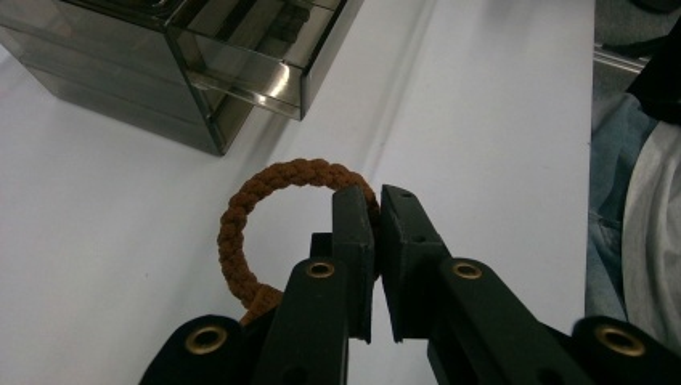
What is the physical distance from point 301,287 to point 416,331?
31mm

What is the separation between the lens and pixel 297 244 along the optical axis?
0.214m

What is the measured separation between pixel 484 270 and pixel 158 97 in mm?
193

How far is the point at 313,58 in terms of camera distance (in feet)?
0.484

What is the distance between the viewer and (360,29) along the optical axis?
0.300 m

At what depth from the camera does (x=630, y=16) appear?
4.473ft

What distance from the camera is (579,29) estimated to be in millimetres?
318

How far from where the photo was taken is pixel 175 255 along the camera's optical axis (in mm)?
207

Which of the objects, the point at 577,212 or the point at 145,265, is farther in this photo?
the point at 577,212

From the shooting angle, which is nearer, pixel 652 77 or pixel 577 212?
pixel 577 212

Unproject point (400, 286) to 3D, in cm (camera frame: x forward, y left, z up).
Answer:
(7.7, -1.4, -2.1)

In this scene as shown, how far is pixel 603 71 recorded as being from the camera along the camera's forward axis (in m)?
1.212

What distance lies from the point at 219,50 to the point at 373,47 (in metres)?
0.172

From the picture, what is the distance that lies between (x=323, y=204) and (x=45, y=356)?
169mm

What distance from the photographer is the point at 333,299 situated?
0.206 ft

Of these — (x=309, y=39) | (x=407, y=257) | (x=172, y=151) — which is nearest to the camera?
(x=407, y=257)

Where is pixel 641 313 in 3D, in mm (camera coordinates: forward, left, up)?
(304, -267, -108)

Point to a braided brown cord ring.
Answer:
(265, 199)
